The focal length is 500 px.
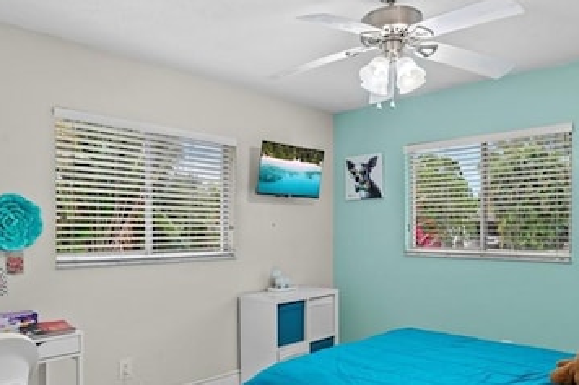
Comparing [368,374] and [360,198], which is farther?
[360,198]

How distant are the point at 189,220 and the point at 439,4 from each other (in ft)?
7.57

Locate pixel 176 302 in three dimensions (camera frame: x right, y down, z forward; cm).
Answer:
(-83, 83, 366)

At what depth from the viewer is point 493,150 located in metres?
3.83

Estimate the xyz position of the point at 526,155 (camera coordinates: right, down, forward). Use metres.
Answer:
(1.78, -0.27, 3.64)

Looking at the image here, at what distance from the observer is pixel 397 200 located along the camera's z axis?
4426 mm

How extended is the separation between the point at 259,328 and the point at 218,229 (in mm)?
864

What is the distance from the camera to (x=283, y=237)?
4470mm

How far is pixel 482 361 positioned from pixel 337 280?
91.8 inches

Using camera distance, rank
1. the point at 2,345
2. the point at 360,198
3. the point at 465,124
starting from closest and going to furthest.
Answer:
the point at 2,345
the point at 465,124
the point at 360,198

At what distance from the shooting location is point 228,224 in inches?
161

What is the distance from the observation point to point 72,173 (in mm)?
3265

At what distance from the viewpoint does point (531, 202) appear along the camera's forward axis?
142 inches

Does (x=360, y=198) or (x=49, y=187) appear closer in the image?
(x=49, y=187)

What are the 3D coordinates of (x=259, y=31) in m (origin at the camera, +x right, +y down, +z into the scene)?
(-0.17, -0.93, 3.04)

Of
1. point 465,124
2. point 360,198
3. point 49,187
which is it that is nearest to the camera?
point 49,187

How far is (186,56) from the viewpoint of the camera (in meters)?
3.49

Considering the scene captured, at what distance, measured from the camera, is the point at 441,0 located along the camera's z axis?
8.51 ft

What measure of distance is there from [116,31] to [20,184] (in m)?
1.06

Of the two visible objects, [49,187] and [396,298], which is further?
[396,298]

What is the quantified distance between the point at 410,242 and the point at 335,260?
2.91 feet

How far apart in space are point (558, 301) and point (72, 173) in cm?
341

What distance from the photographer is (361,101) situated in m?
4.50
